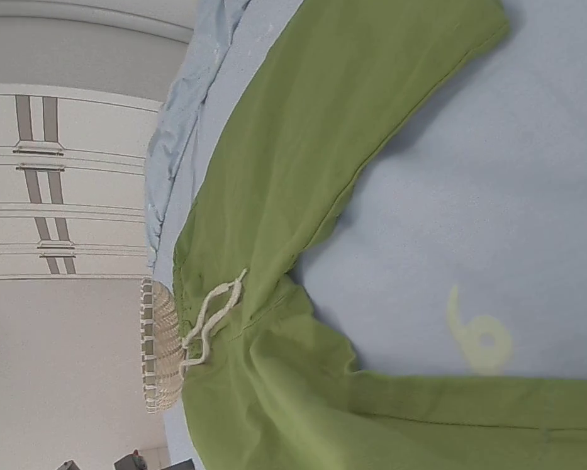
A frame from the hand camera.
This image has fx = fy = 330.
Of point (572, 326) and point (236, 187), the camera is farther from point (236, 187).
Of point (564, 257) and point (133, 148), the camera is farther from point (133, 148).
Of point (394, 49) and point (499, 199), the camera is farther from point (394, 49).
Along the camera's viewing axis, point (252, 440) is 23.4 cm out.
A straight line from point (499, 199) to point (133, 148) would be 169.1 cm long.
